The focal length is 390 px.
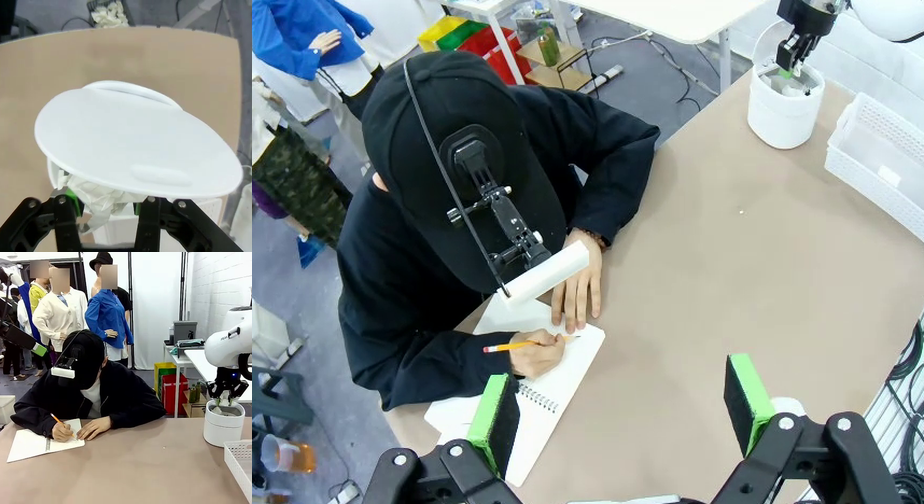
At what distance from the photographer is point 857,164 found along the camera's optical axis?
562mm

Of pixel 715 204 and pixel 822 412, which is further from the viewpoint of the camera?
pixel 715 204

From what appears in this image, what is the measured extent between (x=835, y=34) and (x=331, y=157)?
3.410 metres

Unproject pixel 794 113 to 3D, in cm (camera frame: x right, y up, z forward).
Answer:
(36.5, 24.6, 59.6)

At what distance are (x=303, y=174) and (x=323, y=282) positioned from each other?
79.5 centimetres

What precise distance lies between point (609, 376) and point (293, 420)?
6.079 ft

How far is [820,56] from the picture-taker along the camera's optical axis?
154.2cm

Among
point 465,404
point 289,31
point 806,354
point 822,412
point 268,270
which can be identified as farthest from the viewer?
point 268,270

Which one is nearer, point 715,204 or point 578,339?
point 578,339

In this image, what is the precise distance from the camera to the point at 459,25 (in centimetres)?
213.9

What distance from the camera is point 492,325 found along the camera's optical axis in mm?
644

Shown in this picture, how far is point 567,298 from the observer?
60.5cm

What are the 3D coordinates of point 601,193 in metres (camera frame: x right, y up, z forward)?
(0.023, 0.100, 0.657)

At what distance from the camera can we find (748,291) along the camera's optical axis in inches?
22.95

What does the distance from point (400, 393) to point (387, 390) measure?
3.7 cm

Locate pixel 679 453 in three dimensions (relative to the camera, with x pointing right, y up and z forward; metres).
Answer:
(0.130, -0.287, 0.494)

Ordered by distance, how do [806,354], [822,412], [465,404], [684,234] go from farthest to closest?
[684,234] > [465,404] > [806,354] > [822,412]

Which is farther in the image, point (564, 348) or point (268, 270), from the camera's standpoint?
point (268, 270)

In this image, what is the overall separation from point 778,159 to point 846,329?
0.346 metres

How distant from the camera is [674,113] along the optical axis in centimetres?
199.8

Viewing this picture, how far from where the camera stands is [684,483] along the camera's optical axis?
472mm

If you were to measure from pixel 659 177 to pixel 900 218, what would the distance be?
48.0 cm

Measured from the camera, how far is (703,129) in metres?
0.750
